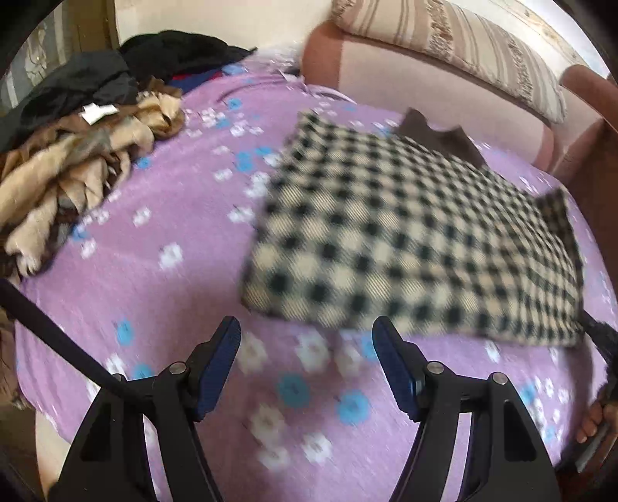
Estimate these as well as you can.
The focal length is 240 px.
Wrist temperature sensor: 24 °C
Query: I'd like to know which is nearer the camera: the sofa near x=386, y=73 or the folded checked garment near x=406, y=239.
Result: the folded checked garment
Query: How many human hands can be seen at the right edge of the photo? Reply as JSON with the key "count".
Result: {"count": 1}
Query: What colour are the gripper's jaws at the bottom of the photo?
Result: Black
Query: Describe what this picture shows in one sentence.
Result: A gripper points towards a folded checked garment lying on a purple flowered cover, with a pile of clothes to the left and cushioned upholstery behind.
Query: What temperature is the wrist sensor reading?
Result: The wrist sensor reads 24 °C.
